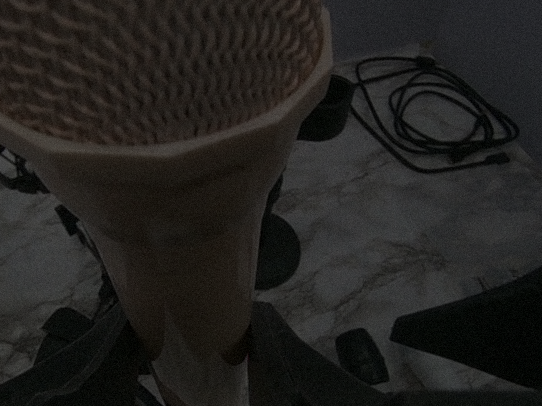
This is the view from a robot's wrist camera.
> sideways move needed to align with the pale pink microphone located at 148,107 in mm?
3 mm left
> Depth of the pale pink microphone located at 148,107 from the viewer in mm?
60 mm
